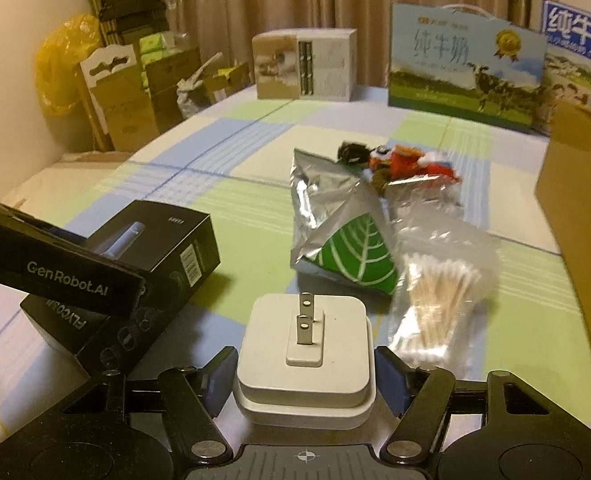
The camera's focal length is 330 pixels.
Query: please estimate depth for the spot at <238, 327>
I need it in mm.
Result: around 211 mm
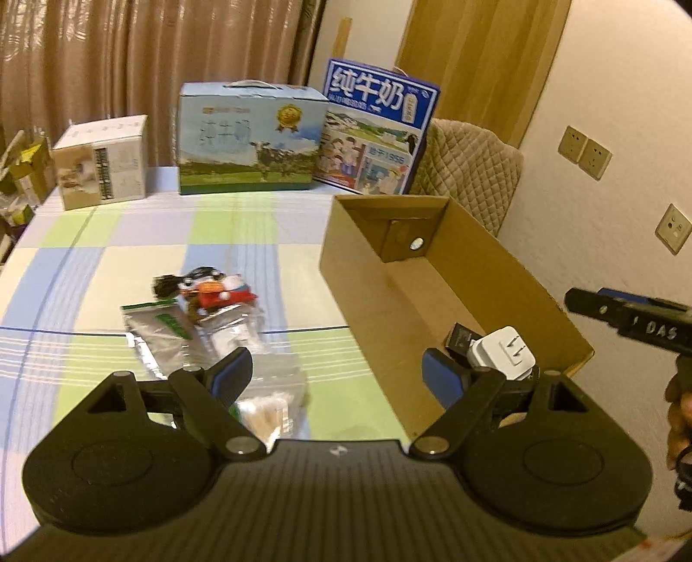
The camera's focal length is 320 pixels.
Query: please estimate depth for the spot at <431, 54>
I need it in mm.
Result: around 595 mm
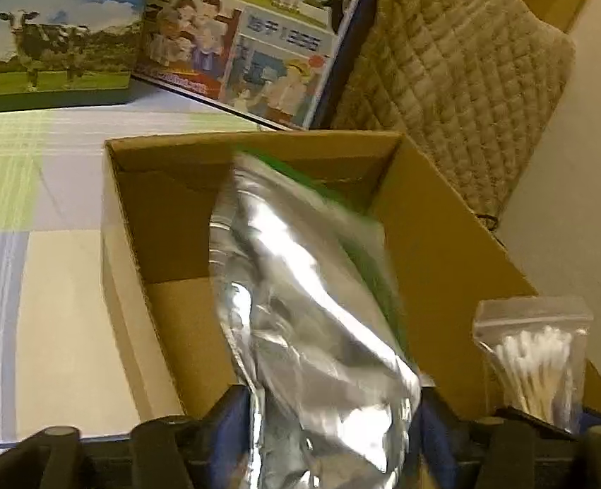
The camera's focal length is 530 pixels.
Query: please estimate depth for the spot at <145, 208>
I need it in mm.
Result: around 313 mm
